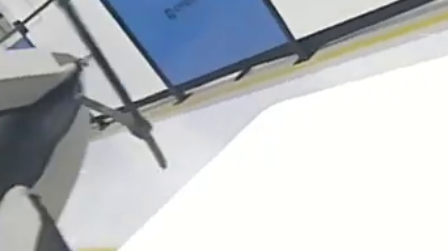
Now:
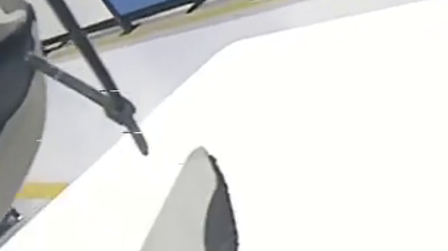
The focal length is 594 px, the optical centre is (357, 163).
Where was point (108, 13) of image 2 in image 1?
[162, 85]
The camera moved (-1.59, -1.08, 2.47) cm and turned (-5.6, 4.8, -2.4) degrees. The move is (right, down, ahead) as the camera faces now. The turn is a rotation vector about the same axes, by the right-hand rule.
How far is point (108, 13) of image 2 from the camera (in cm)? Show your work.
Match in image 1: (162, 85)
Lens distortion: too large to triangulate
Depth ≈ 391.7 cm
